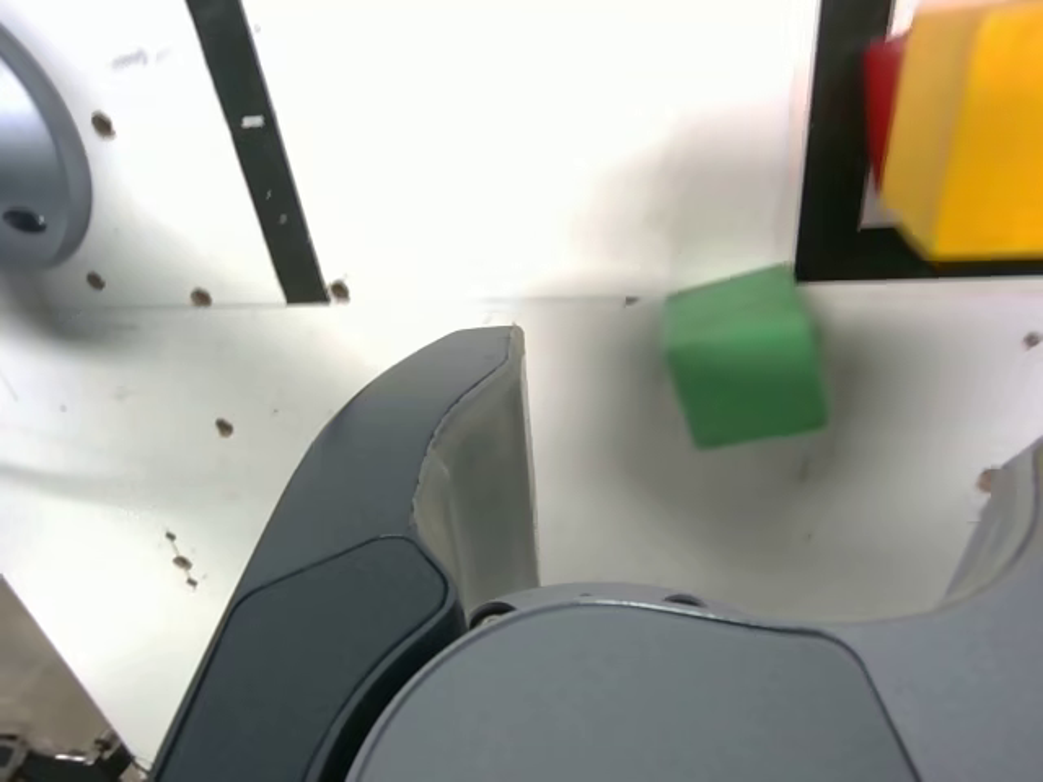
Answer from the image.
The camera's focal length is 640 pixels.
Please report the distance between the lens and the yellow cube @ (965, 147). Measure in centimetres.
11.1 centimetres.
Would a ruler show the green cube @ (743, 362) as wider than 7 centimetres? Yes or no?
No.
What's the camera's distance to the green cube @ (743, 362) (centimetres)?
18.0 centimetres.
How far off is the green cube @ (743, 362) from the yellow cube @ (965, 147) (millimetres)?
79 millimetres.
